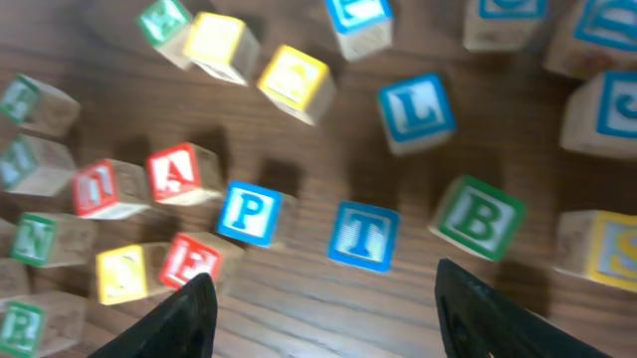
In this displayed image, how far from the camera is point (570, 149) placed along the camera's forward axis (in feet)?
0.545

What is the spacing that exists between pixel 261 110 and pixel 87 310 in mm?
183

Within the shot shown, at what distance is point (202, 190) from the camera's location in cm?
18.6

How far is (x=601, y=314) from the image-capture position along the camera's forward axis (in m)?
0.156

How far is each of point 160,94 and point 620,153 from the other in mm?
278

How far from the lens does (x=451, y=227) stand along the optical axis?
0.490ft

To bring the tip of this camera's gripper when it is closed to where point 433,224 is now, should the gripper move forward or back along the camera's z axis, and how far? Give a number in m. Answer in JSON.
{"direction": "forward", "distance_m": 0.063}

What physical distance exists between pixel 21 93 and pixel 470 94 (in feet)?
0.983

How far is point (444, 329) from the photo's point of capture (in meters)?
0.090

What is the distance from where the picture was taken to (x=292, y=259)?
0.195 m

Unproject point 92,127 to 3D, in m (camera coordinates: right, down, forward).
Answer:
(-0.171, -0.038, 0.245)

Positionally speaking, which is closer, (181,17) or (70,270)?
(181,17)

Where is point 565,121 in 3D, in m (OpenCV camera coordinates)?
(0.132, -0.029, 0.169)

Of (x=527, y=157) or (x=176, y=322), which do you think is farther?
(x=527, y=157)

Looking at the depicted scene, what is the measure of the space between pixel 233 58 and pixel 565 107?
190mm

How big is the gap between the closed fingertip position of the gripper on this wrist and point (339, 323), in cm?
10.1

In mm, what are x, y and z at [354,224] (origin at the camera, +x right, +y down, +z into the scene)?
(19, 23, 159)

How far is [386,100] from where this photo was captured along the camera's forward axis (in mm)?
165

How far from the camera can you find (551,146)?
17.2cm

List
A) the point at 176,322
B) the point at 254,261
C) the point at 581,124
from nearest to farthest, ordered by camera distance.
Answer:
the point at 176,322 < the point at 581,124 < the point at 254,261

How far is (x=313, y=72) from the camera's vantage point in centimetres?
17.8

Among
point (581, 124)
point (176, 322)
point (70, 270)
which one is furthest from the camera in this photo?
point (70, 270)

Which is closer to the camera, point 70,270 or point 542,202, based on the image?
point 542,202

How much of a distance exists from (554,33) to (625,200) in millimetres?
97

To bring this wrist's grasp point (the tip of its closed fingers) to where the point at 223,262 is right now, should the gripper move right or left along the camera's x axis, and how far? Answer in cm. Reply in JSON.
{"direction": "left", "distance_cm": 5.0}

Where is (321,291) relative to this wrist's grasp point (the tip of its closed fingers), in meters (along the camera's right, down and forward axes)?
(0.004, 0.032, 0.093)

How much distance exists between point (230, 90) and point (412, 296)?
0.174m
